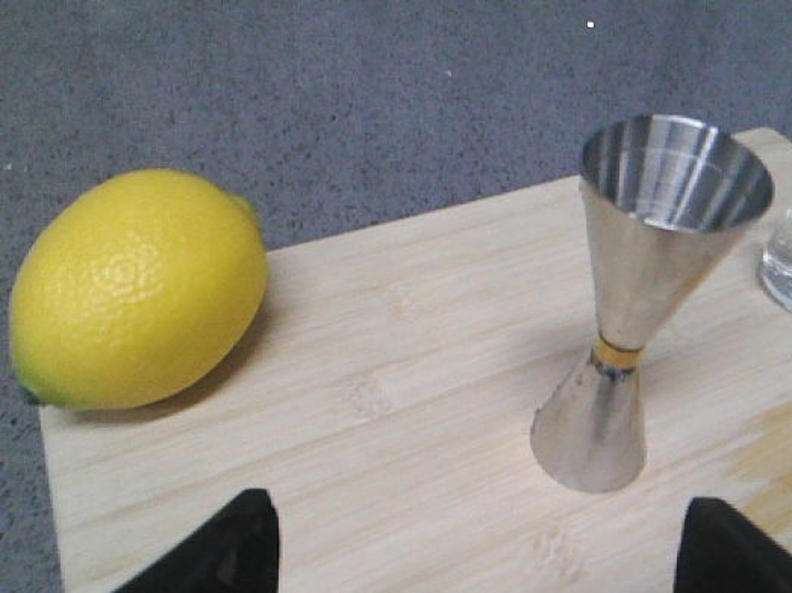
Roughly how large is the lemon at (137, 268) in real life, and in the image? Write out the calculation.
Actual span ~ 7.4 cm
Edges: (134, 171), (142, 404)
Span in pixels = sqrt((142 - 134)**2 + (404 - 171)**2) = 233 px
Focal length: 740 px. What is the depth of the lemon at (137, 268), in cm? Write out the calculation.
Distance from the camera = focal length * actual span / span in pixels = 740 * 7.4 / 233 = 23.5 cm
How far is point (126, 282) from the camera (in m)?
0.222
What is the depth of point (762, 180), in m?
0.187
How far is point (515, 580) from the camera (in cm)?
22.7
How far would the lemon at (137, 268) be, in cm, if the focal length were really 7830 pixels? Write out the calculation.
Distance from the camera = focal length * actual span / span in pixels = 7830 * 7.4 / 233 = 248.7 cm
